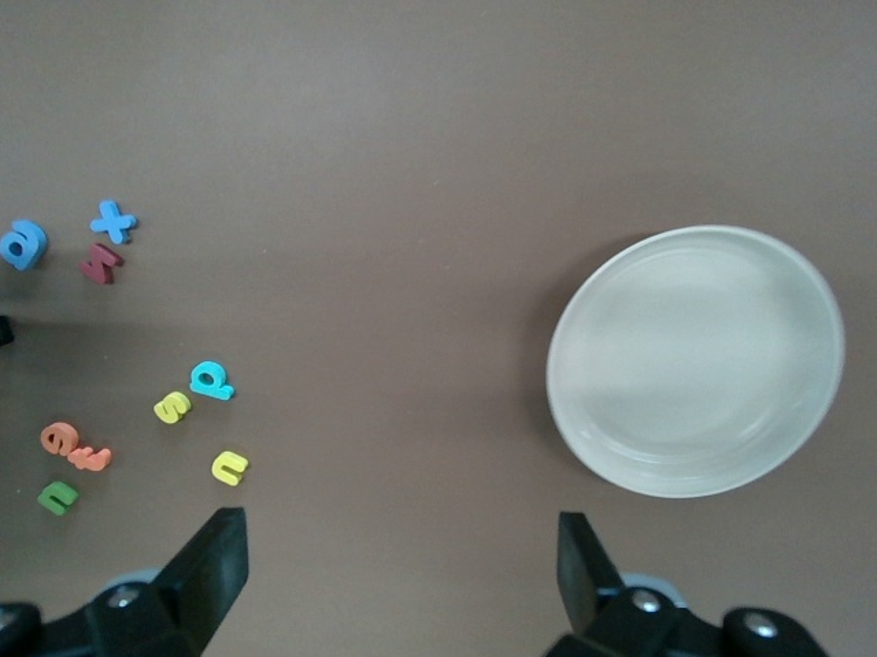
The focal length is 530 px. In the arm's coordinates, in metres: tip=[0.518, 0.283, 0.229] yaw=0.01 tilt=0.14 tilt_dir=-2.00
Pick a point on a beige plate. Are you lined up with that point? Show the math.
Beige plate: at (696, 359)
Where the gripper would land: (442, 334)
Offset right in the picture ≈ 0.184 m
Offset up in the picture ≈ -0.018 m
Picture right, in the arm's axes = (cos(yaw), sin(yaw)) = (cos(0.01), sin(0.01)) = (1.000, 0.010)
Picture up, in the arm's axes = (-sin(yaw), cos(yaw)) = (-0.010, 1.000)
Move = offset right × picture right + offset up × picture up = 0.184 × (1.000, 0.010) + (-0.018) × (-0.010, 1.000) = (0.184, -0.016) m
Target = tip + move = (0.518, 0.283) + (0.184, -0.016) = (0.702, 0.267) m
Distance to move = √(0.184² + (-0.016)²) = 0.185 m
Lined up (within 0.02 m)? 0.185 ≥ 0.02, so no
